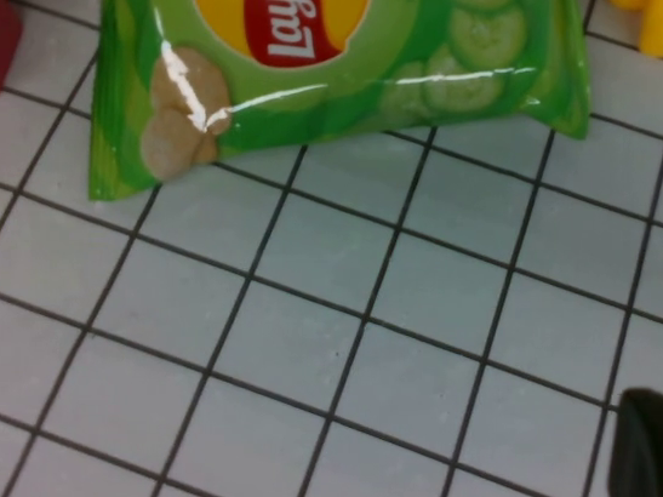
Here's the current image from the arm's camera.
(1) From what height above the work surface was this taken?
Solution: 27.8cm
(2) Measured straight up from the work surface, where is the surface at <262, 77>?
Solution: 4.6cm
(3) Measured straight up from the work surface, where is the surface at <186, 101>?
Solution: 4.0cm
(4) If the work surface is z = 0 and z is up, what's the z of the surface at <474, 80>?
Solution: 4.1cm
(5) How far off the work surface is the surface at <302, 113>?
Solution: 3.6cm
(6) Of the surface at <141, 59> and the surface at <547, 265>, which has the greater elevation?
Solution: The surface at <141, 59>
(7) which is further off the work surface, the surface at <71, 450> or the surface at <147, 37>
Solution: The surface at <147, 37>
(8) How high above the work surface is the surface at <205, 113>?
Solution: 3.8cm
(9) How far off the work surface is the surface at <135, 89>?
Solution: 3.3cm
